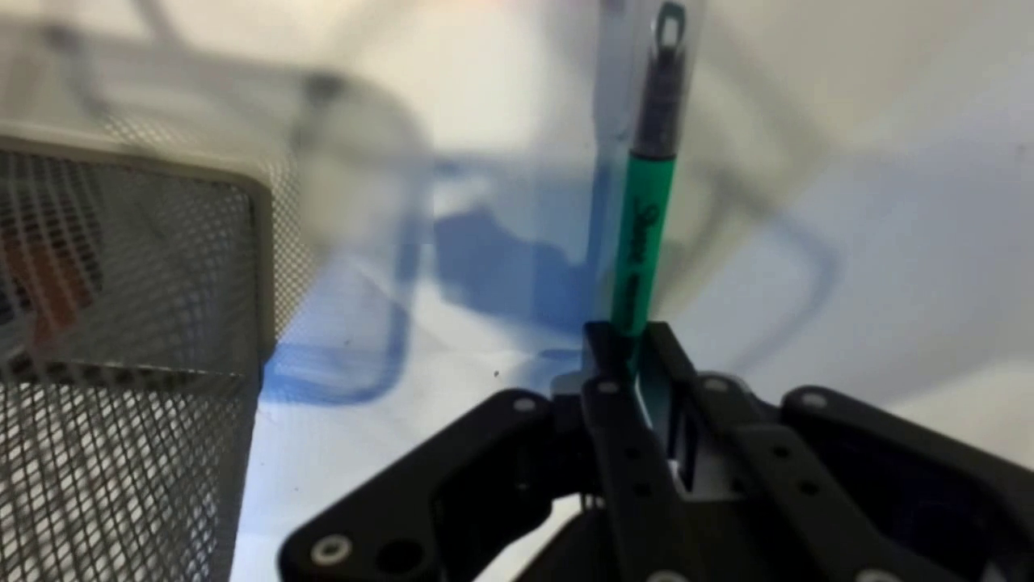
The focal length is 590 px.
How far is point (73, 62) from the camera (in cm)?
11.9
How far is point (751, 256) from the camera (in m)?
0.17
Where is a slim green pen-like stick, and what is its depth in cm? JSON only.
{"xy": [645, 234], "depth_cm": 14.2}
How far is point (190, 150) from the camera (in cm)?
13.2
